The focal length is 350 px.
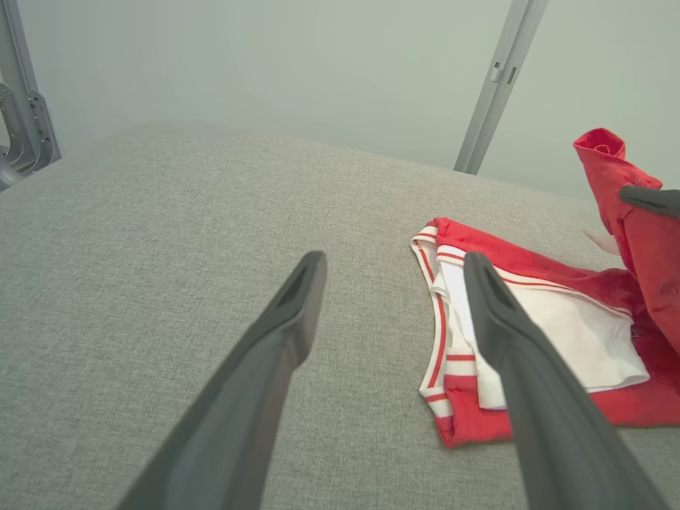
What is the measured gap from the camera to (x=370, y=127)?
31.11 inches

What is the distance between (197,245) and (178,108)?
66.9 cm

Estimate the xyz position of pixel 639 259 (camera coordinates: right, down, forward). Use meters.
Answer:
(0.214, 0.004, 0.219)

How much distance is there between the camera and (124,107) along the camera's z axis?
830 millimetres

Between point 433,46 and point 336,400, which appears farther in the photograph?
point 433,46

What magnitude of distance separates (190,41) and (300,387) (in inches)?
30.88

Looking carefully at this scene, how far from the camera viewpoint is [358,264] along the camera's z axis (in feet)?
0.96

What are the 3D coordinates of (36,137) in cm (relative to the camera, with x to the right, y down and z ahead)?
(-73.0, -28.5, 88.2)

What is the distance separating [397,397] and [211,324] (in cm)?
13.0

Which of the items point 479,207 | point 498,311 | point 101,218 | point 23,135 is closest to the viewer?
point 498,311

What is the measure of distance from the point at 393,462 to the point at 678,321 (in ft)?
0.73

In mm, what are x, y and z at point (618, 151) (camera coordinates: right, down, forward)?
(205, -76, 227)

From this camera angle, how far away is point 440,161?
0.82 metres

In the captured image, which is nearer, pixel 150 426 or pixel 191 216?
pixel 150 426

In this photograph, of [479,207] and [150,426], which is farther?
[479,207]

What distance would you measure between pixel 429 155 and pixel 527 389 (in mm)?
816

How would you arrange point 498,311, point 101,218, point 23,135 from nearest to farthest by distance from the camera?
point 498,311 < point 101,218 < point 23,135

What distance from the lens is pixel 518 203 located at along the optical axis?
438mm

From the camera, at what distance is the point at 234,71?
75.5cm

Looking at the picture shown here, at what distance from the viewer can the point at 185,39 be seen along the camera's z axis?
727 millimetres

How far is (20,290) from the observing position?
0.24 m

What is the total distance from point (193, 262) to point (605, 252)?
17.00 inches

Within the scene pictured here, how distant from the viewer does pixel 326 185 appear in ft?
1.28
